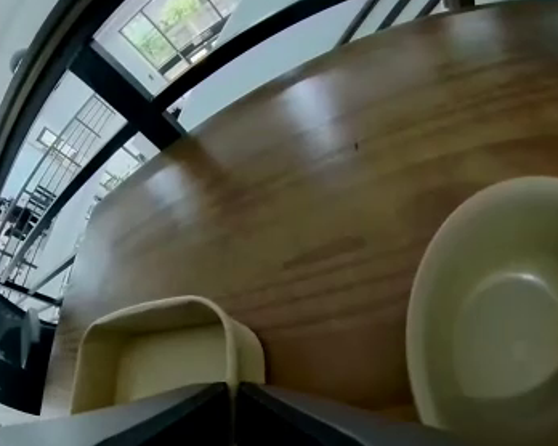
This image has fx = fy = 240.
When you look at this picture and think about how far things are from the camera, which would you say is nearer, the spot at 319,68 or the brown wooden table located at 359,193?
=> the brown wooden table located at 359,193
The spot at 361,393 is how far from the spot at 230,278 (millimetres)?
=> about 100 mm
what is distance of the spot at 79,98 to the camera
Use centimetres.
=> about 425.7 cm
